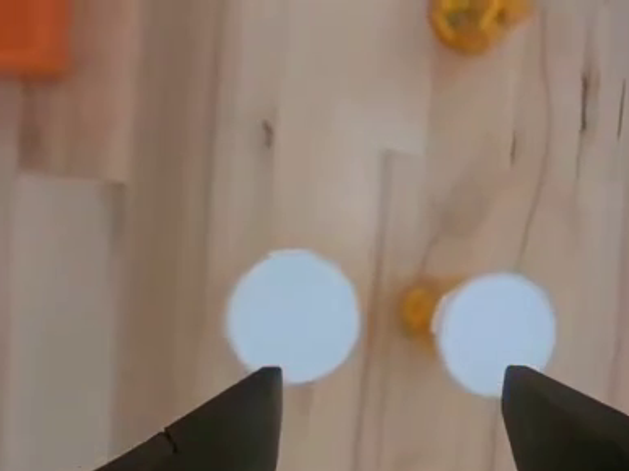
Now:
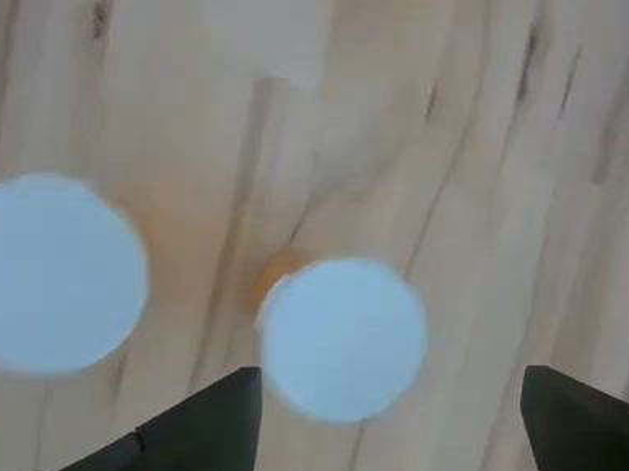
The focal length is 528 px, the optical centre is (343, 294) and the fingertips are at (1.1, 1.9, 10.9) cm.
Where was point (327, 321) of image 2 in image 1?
[485, 324]
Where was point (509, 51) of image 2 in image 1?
[568, 97]
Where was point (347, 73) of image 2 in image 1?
[445, 135]
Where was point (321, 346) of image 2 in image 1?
[483, 342]
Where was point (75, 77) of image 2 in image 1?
[256, 178]
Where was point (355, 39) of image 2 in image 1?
[447, 109]
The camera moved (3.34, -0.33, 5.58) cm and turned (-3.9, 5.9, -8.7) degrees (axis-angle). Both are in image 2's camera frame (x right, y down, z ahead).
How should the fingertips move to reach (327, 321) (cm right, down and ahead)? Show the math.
In image 1: (485, 324)
Lens distortion: small
Without the rotation = (485, 324) rotated by (3.9, -5.9, 8.7) degrees = (425, 304)
Shift in x = 425 - 327 = 98 px
Pixels from centre = 425 - 343 = 82 px
Depth = (focal length * move right - pixels from centre * move ahead) / shift = (528 * 3.34 - 82 * 5.58) / 98 = (1763.52 - 457.56) / 98 = 1305.96 / 98 = 13.3 cm
Right of the camera = (x - centre x) * depth / focal length = (327 - 343) * 13.3 / 528 = -0.4 cm
Down from the camera = (y - centre y) * depth / focal length = (321 - 294) * 13.3 / 528 = 0.7 cm
Offset = (right, down, depth) - fingertips = (-0.4, 0.7, 13.3) - (1.1, 1.9, 10.9) = (-1.5, -1.2, 2.4) cm
Would the fingertips close on that exact spot? no
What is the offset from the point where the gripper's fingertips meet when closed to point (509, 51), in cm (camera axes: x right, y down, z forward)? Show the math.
In image 1: (568, 97)
Lens distortion: small
Without the rotation = (568, 97) rotated by (3.9, -5.9, 8.7) degrees = (540, 96)
Shift in y = 96 - 51 = 45 px
Pixels from centre = 96 - 294 = -198 px
Depth = (focal length * move down - pixels from centre * move ahead) / shift = (528 * (-0.33) - (-198) * 5.58) / 45 = (-174.24 - (-1104.84)) / 45 = 930.6 / 45 = 20.7 cm
Right of the camera = (x - centre x) * depth / focal length = (509 - 343) * 20.7 / 528 = 6.5 cm
Down from the camera = (y - centre y) * depth / focal length = (51 - 294) * 20.7 / 528 = -9.5 cm
Offset = (right, down, depth) - fingertips = (6.5, -9.5, 20.7) - (1.1, 1.9, 10.9) = (5.4, -11.4, 9.8) cm
Would the fingertips close on that exact spot? no
